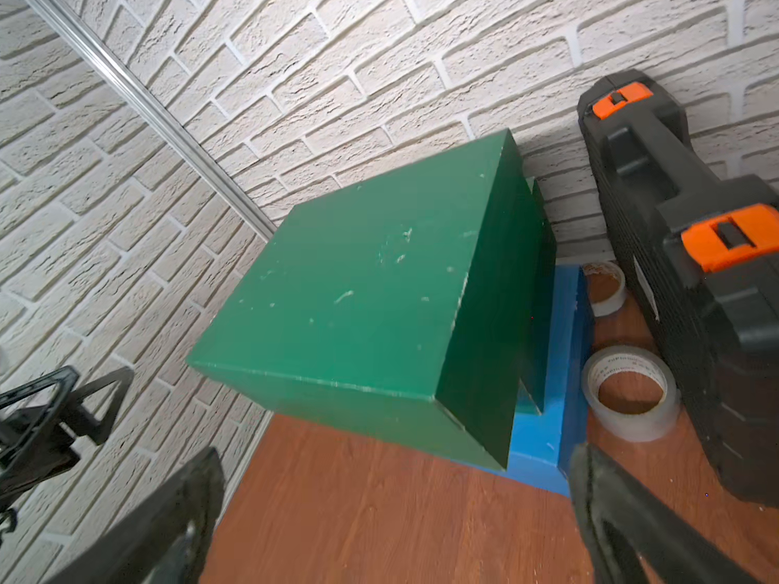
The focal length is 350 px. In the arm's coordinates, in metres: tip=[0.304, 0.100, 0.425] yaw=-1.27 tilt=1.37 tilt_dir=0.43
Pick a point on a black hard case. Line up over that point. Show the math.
Black hard case: pixel (776, 335)
Where the gripper would land: below the image
Offset right in the image ≈ 0.145 m
Offset up in the image ≈ 0.083 m
Image right, in the arm's axes = (cos(yaw), sin(yaw)) = (cos(-1.27), sin(-1.27)) = (0.296, -0.955)
Image up, in the arm's axes = (-sin(yaw), cos(yaw)) = (0.955, 0.296)
Move = offset right × image right + offset up × image up = 0.145 × (0.296, -0.955) + 0.083 × (0.955, 0.296) = (0.122, -0.114) m
Target = tip + move = (0.304, 0.100) + (0.122, -0.114) = (0.426, -0.014) m
Distance to move = √(0.122² + (-0.114)²) = 0.167 m
Lined up to begin with (within 0.02 m)? 0.167 ≥ 0.02, so no
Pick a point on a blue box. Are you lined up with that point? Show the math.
Blue box: pixel (547, 435)
Where the gripper would land: below the image
Offset right in the image ≈ -0.011 m
Offset up in the image ≈ 0.136 m
Image right, in the arm's axes = (cos(yaw), sin(yaw)) = (cos(-1.27), sin(-1.27)) = (0.296, -0.955)
Image up, in the arm's axes = (-sin(yaw), cos(yaw)) = (0.955, 0.296)
Move = offset right × image right + offset up × image up = -0.011 × (0.296, -0.955) + 0.136 × (0.955, 0.296) = (0.127, 0.051) m
Target = tip + move = (0.304, 0.100) + (0.127, 0.051) = (0.431, 0.151) m
Distance to move = √(0.127² + 0.051²) = 0.137 m
Lined up (within 0.02 m)? 0.137 ≥ 0.02, so no
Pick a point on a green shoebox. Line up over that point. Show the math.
Green shoebox: pixel (370, 331)
Where the gripper would land: below the image
Offset right in the image ≈ -0.072 m
Offset up in the image ≈ 0.126 m
Image right, in the arm's axes = (cos(yaw), sin(yaw)) = (cos(-1.27), sin(-1.27)) = (0.296, -0.955)
Image up, in the arm's axes = (-sin(yaw), cos(yaw)) = (0.955, 0.296)
Move = offset right × image right + offset up × image up = -0.072 × (0.296, -0.955) + 0.126 × (0.955, 0.296) = (0.099, 0.106) m
Target = tip + move = (0.304, 0.100) + (0.099, 0.106) = (0.403, 0.206) m
Distance to move = √(0.099² + 0.106²) = 0.145 m
Lined up to begin with (within 0.02 m)? 0.145 ≥ 0.02, so no
